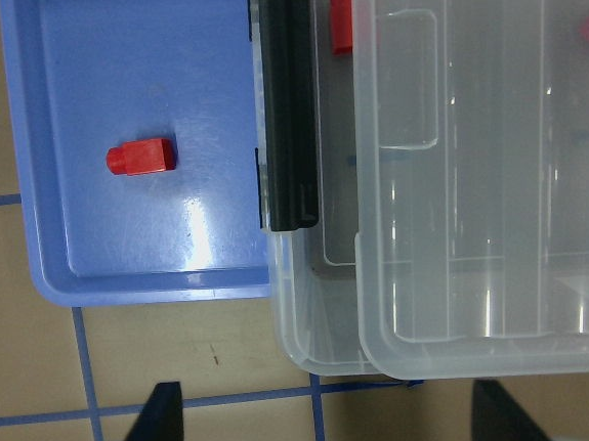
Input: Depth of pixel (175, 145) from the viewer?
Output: approximately 468 mm
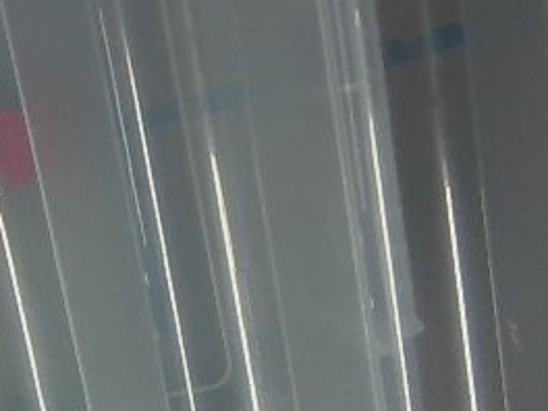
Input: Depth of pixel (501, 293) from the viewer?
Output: approximately 477 mm
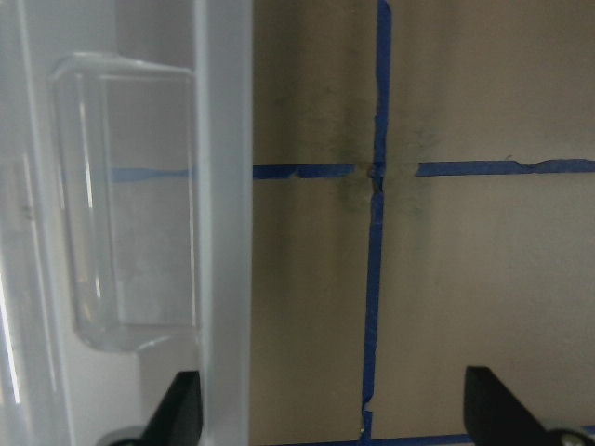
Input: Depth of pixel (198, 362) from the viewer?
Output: approximately 292 mm
